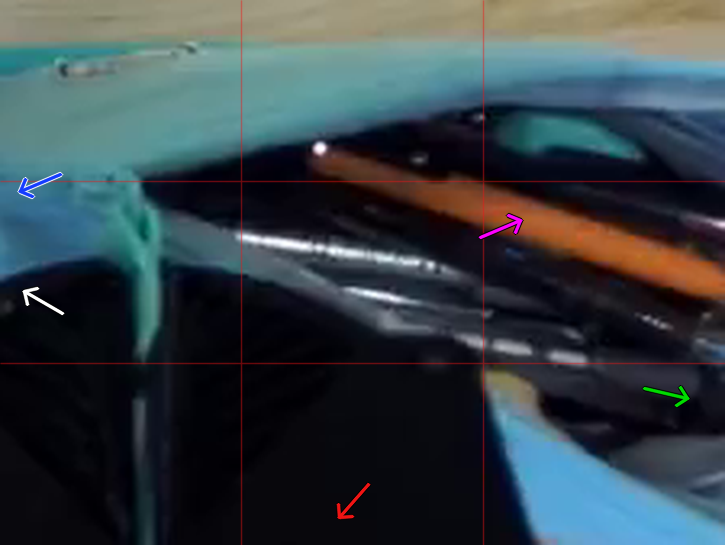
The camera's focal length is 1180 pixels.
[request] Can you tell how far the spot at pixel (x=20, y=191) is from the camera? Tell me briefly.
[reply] About 8.0 in.
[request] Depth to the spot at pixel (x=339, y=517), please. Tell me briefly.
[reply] About 4.9 in from the camera.
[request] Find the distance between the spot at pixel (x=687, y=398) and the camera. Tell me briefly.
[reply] Maybe 11.8 in.
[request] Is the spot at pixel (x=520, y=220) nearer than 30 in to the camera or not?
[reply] Yes
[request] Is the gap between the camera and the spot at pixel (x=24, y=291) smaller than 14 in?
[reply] Yes
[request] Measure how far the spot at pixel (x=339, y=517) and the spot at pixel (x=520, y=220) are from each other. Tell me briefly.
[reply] roughly 6.4 in
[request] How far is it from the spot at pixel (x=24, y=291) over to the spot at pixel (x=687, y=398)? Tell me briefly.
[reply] Roughly 7.4 in.
